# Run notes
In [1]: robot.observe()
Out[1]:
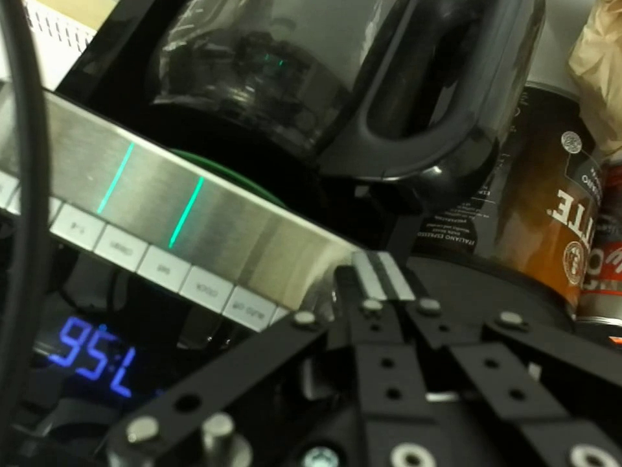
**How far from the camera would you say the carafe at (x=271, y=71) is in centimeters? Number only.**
22.4

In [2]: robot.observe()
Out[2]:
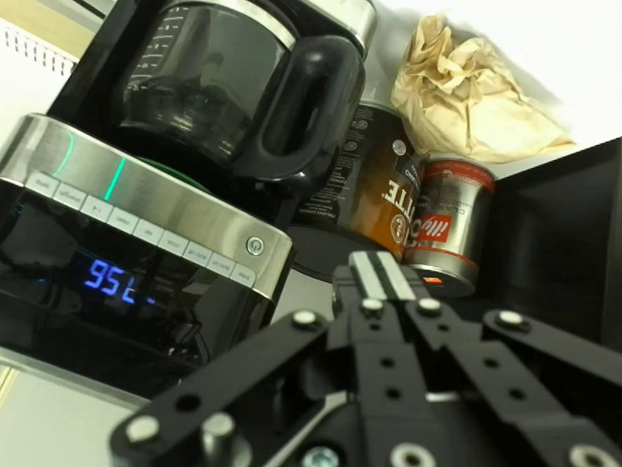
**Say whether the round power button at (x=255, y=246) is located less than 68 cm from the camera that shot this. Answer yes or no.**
yes

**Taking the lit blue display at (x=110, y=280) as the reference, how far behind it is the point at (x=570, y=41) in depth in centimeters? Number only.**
10.5

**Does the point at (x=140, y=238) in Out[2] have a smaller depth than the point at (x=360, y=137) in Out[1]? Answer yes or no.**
no

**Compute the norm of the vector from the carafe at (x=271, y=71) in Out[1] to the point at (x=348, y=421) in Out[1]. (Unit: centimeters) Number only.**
17.6

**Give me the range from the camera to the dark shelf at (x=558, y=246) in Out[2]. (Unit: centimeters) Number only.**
48.7

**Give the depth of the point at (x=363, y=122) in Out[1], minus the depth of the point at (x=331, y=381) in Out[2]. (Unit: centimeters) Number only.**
8.2

